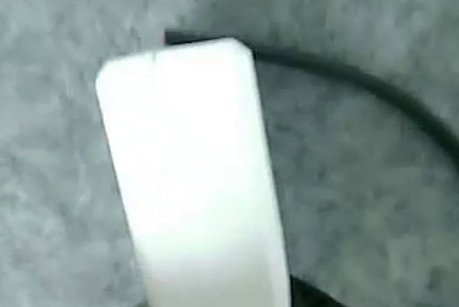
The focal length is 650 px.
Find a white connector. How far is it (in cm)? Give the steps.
Pixel: (180, 107)
Endpoints: (132, 238), (277, 206)
Size in the image = √((277 - 132)² + (238 - 206)²) = 148 px
Actual size ≈ 2.1 cm
Distance from the camera = focal length × actual size / size in the image = 650 × 2.1 / 148 = 9.2 cm
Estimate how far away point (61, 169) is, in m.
0.134
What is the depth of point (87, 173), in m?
0.134
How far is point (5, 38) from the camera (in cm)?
12.6
